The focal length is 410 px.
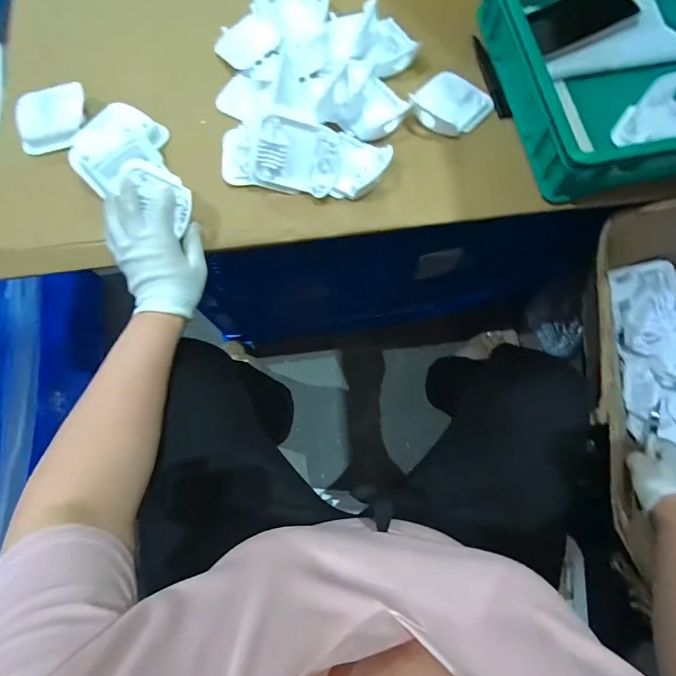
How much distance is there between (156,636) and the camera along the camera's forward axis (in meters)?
0.224

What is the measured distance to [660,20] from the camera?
20.52 inches

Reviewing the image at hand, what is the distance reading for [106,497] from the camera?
1.141ft

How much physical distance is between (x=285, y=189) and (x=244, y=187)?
0.166 feet

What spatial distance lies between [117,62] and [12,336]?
455mm

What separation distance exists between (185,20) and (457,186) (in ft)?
1.661

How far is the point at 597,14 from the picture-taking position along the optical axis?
550mm

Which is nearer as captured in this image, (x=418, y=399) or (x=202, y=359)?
(x=202, y=359)

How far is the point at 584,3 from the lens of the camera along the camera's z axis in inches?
21.73

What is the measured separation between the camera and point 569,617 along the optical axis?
0.880ft

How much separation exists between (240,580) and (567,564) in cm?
52.6

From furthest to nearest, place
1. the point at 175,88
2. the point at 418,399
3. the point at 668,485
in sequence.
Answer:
the point at 418,399 → the point at 175,88 → the point at 668,485

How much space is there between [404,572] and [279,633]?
9.6 centimetres

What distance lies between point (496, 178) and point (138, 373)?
0.462 metres

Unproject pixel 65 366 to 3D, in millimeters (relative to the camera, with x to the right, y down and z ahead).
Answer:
(-522, 54, 780)

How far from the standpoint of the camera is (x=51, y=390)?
73.2 centimetres

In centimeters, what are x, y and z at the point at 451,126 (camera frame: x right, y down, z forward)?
(14.1, -26.4, 50.8)

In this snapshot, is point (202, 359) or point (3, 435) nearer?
point (202, 359)

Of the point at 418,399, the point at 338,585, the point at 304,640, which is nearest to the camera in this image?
the point at 304,640

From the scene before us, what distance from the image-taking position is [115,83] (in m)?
0.592

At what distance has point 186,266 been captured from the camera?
1.480 feet

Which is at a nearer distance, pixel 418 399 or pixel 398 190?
pixel 398 190

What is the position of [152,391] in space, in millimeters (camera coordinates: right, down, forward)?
(-183, 53, 403)
